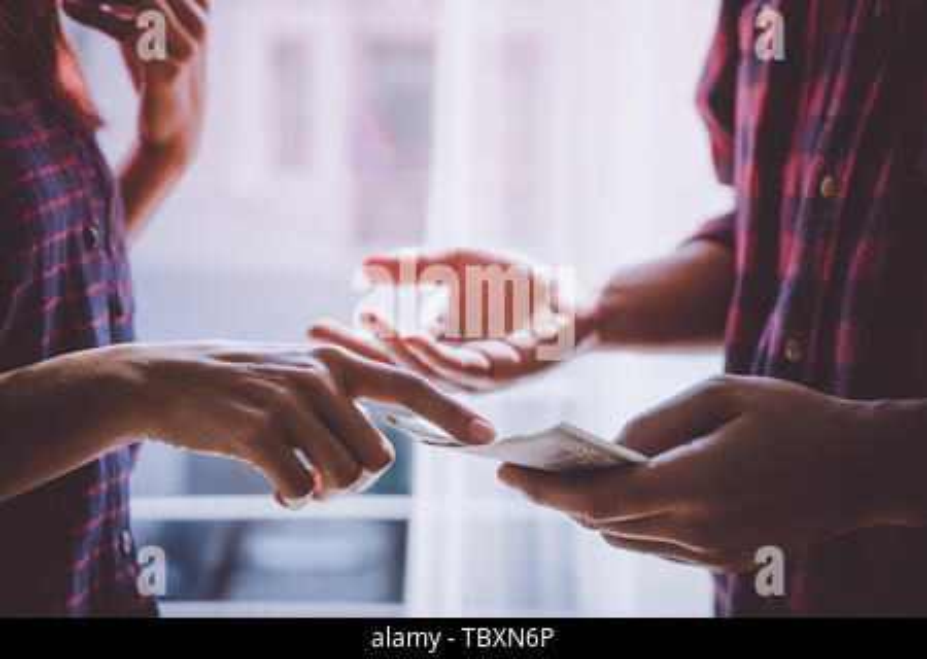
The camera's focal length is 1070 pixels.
<question>Camera distance of the banknote near (530, 447)?</question>
<answer>About 21.1 in from the camera.</answer>
